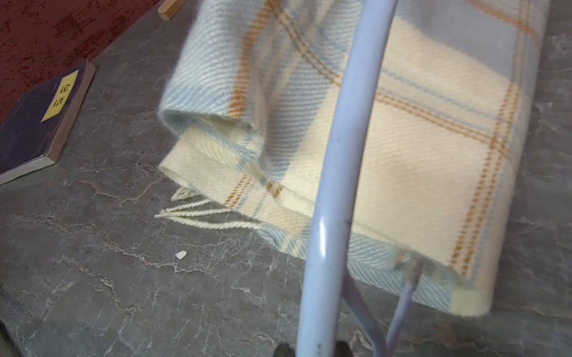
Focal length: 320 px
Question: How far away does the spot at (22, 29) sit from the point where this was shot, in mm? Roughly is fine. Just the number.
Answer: 522

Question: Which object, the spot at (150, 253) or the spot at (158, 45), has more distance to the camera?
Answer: spot at (158, 45)

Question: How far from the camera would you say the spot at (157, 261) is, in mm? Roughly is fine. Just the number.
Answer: 257

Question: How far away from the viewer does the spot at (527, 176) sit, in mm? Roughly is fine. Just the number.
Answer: 189

